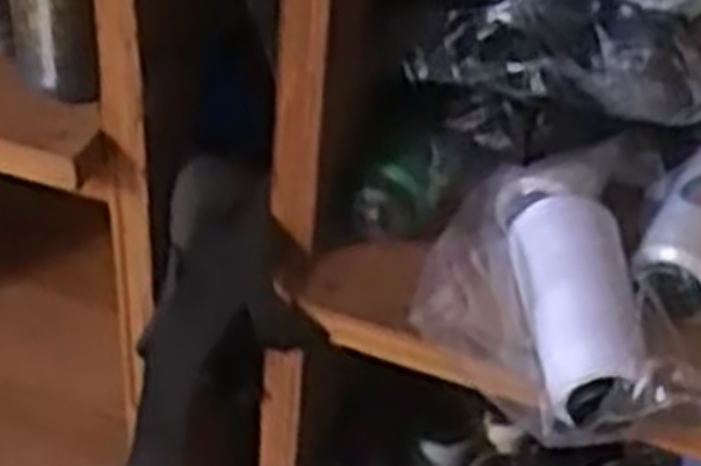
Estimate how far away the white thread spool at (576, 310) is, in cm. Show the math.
Endpoints: (539, 197), (594, 420)
Real size ≈ 10.1 cm
Apparent size = sqrt((594 - 539)^2 + (420 - 197)^2) = 230 px
Focal length ≈ 1330 px
Distance = focal length * real size / apparent size = 1330 * 10.1 / 230 = 58.4 cm
